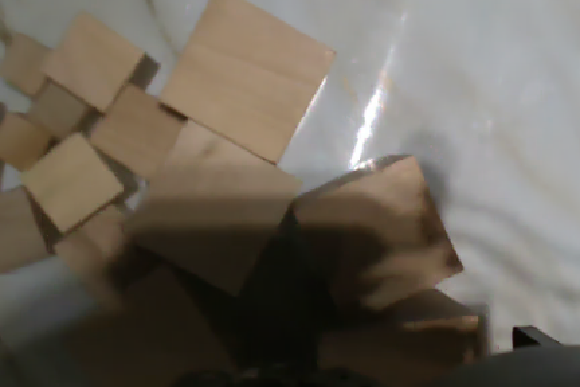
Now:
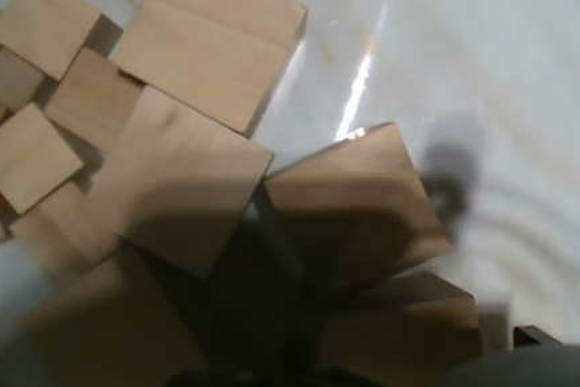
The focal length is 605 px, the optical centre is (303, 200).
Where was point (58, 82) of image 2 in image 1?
[102, 114]
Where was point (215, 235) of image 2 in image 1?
[247, 256]
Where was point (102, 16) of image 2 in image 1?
[145, 55]
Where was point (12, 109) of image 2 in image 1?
[57, 137]
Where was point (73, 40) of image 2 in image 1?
[117, 77]
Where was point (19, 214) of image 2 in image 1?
[62, 233]
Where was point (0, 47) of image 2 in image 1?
[47, 81]
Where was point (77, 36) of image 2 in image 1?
[121, 74]
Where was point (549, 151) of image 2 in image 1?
[548, 180]
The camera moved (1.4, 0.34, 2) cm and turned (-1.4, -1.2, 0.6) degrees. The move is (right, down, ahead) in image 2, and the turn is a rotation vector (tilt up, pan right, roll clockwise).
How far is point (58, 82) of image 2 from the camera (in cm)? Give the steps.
In image 1: (102, 114)
Lens distortion: small
Corrected for the turn = (102, 114) rotated by (1.4, 1.2, -0.6) degrees = (114, 102)
Parallax in x = 114 - 58 = 56 px
Pixels from centre = 114 - 303 = -189 px
Depth = (focal length · move right - pixels from centre · move ahead) / parallax = (605 · 1.4 - (-189) · 2) / 56 = (847 - (-378)) / 56 = 1225 / 56 = 21.9 cm
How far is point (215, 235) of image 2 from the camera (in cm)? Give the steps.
In image 1: (247, 256)
Lens distortion: small
Corrected for the turn = (247, 256) rotated by (1.4, 1.2, -0.6) degrees = (260, 242)
Parallax in x = 260 - 215 = 45 px
Pixels from centre = 260 - 303 = -43 px
Depth = (focal length · move right - pixels from centre · move ahead) / parallax = (605 · 1.4 - (-43) · 2) / 45 = (847 - (-86)) / 45 = 933 / 45 = 20.7 cm
